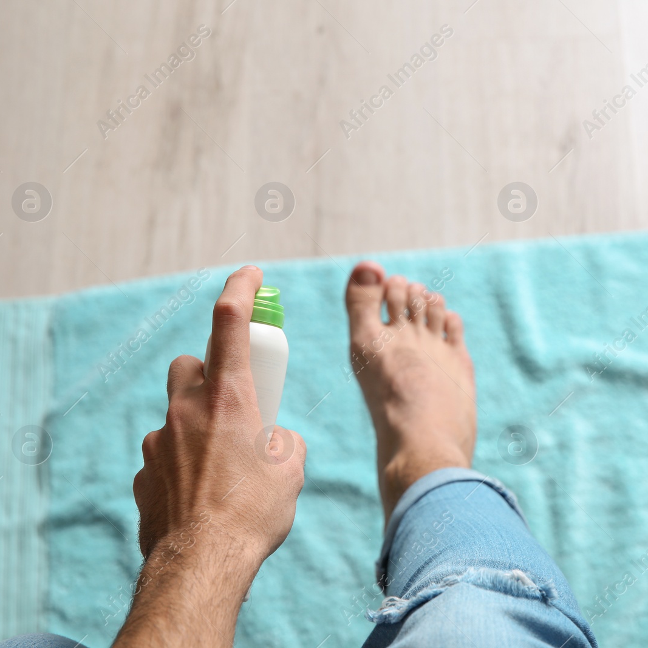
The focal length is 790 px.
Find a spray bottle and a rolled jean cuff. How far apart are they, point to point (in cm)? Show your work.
Spray bottle: at (265, 353), depth ≈ 49.6 cm
Rolled jean cuff: at (427, 487), depth ≈ 63.0 cm
Offset across the image ≈ 15.6 cm
Depth offset = 63.0 - 49.6 = 13.4 cm
Total distance = √(offset across the image² + depth offset²) = √(15.6² + 13.4²) = 20.6 cm
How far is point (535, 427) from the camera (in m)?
0.76
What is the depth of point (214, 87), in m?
0.89
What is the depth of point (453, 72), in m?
0.88
